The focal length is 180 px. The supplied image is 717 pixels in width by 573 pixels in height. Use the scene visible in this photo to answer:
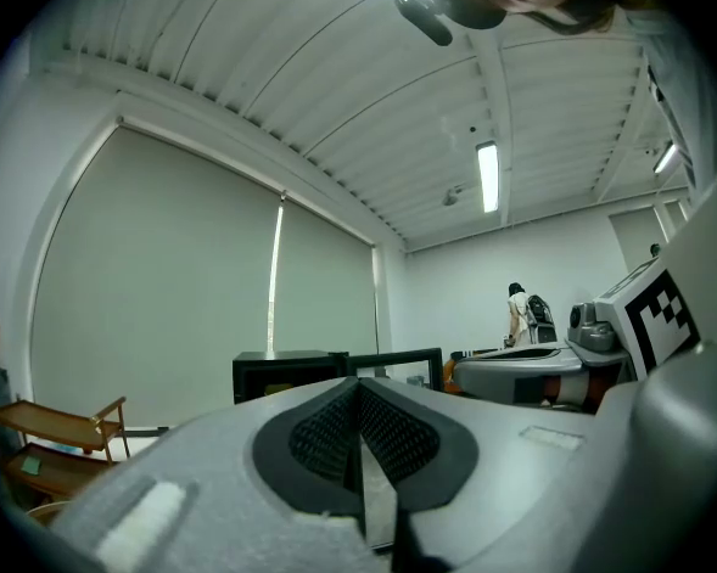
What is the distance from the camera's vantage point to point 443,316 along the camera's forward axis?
10.463ft

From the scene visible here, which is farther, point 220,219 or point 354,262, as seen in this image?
point 354,262

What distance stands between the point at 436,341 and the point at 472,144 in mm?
3036

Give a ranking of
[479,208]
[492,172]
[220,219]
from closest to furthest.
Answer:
[220,219]
[492,172]
[479,208]

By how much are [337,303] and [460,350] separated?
2376 mm

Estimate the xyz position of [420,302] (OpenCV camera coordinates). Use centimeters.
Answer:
(120.5, 30.5, 346.5)

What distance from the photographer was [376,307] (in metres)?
2.883

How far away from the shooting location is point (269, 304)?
1.471 m

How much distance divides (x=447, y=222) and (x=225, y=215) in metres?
3.217

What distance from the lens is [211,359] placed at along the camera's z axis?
1.008 m

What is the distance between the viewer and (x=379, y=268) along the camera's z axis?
3000 mm

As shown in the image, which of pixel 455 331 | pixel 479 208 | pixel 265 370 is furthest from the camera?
pixel 455 331

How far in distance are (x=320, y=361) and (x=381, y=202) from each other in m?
2.471

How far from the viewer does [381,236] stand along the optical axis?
2.949 meters

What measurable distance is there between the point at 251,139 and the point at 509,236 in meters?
3.942

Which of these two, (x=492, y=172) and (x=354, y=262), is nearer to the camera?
(x=492, y=172)

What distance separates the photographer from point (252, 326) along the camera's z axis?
1.313 metres

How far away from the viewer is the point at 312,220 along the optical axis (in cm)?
206.4

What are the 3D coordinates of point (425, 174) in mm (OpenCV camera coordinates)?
(824, -1374, 1996)

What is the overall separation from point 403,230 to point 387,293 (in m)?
1.274

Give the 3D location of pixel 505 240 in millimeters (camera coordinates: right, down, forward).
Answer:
(2634, -836, 2758)

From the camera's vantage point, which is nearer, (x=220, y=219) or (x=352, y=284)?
(x=220, y=219)

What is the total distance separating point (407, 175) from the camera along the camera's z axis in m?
2.026
